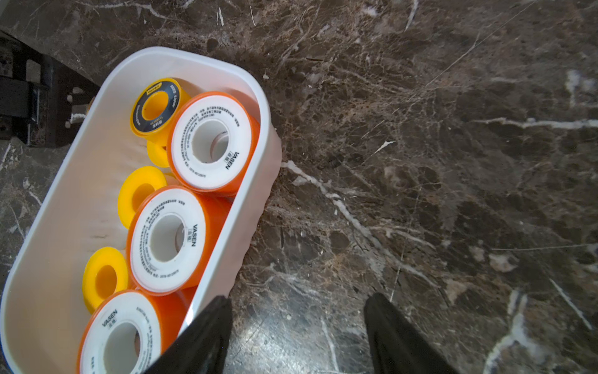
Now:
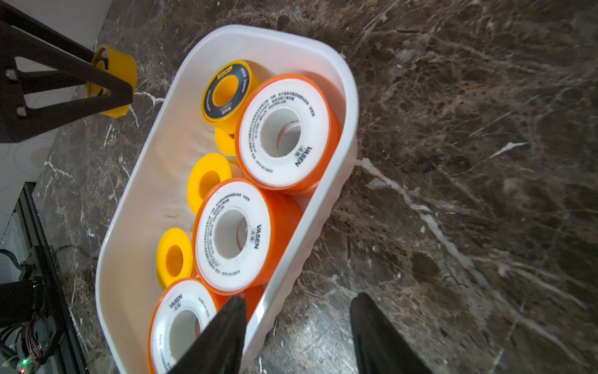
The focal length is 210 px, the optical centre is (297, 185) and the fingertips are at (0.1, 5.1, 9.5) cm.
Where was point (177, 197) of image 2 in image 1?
[106, 215]
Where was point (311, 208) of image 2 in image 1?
[237, 202]
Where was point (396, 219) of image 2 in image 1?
[316, 207]
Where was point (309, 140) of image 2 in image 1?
[236, 147]
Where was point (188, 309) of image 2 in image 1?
[126, 321]
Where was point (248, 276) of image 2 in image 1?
[186, 272]
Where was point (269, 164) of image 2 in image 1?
[202, 170]
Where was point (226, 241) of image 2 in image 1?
[164, 247]
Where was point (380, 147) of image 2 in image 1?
[301, 151]
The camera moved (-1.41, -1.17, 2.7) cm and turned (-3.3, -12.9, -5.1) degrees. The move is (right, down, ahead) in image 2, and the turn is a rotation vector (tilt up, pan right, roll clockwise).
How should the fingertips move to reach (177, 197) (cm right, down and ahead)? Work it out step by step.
Same point in image 1: (106, 215)
Lens distortion: small, but non-square pixels can throw off triangulation
Estimated depth ≈ 21.7 cm
Right of the camera = (x − centre x) × depth ÷ focal length = (177 − 297) × 21.7 ÷ 210 = -12.4 cm
Down from the camera = (y − centre y) × depth ÷ focal length = (197 − 185) × 21.7 ÷ 210 = 1.2 cm
Offset = (right, down, depth) − fingertips = (-12.4, 1.2, 21.7) − (0.1, 5.1, 9.5) = (-12.5, -3.9, 12.2) cm
Between the fingers? no
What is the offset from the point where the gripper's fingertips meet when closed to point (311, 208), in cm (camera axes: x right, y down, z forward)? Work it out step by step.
Same point in image 1: (237, 202)
Lens distortion: small
Without the rotation = (237, 202) rotated by (3.3, 12.9, 5.1) degrees = (285, 186)
Parallax in x = 285 − 311 = -26 px
Pixels from centre = 285 − 297 = -12 px
Depth = (focal length × move right − pixels from centre × move ahead) ÷ parallax = (210 × (-1.41) − (-12) × 2.7) ÷ (-26) = (-296.1 − (-32.4)) ÷ (-26) = -263.7 ÷ (-26) = 10.1 cm
Right of the camera = (x − centre x) × depth ÷ focal length = (311 − 297) × 10.1 ÷ 210 = 0.7 cm
Down from the camera = (y − centre y) × depth ÷ focal length = (208 − 185) × 10.1 ÷ 210 = 1.1 cm
Offset = (right, down, depth) − fingertips = (0.7, 1.1, 10.1) − (0.1, 5.1, 9.5) = (0.6, -4.0, 0.6) cm
Between the fingers? no
